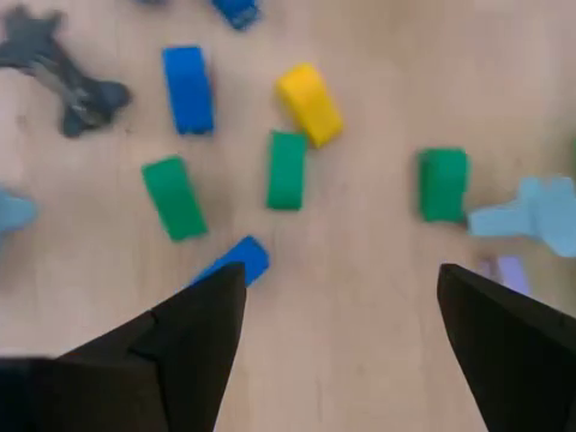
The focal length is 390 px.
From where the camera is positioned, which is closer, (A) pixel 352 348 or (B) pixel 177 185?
(B) pixel 177 185

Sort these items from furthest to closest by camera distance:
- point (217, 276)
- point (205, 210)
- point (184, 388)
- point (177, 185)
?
point (205, 210) > point (177, 185) > point (217, 276) > point (184, 388)

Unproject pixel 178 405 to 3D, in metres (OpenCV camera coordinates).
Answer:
(-0.018, 0.032, 0.066)

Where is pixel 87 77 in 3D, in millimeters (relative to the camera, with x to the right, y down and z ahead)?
(-94, -65, 188)

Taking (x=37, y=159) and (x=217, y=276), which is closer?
(x=217, y=276)

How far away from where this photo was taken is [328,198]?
0.661 ft

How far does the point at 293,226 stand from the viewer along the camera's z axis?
200 mm

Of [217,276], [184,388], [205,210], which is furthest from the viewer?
[205,210]

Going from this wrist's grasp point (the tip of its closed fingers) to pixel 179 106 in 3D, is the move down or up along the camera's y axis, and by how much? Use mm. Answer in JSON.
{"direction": "up", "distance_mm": 68}

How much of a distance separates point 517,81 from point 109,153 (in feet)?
0.722

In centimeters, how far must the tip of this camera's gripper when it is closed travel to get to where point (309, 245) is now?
9.3

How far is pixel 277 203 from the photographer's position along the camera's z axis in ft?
0.596

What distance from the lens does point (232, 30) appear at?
196 mm

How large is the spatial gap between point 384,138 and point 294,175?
0.188 ft

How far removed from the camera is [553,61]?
8.35 inches

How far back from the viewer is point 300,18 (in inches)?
7.82

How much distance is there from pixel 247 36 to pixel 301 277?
0.410 feet

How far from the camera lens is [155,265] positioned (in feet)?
0.636

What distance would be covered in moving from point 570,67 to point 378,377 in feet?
0.678

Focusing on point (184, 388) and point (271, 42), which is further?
point (271, 42)

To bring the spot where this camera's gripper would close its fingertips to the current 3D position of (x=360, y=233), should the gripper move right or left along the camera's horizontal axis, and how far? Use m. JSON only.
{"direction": "right", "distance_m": 0.021}

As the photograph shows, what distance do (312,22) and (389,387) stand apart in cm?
19.7

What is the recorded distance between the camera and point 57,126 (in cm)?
18.9

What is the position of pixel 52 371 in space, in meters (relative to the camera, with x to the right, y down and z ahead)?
(-0.023, 0.015, 0.039)

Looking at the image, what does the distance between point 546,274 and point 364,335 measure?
0.112 metres

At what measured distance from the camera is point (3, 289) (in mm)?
188

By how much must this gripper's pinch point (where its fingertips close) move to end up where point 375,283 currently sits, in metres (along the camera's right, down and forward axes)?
(0.029, 0.017, 0.096)
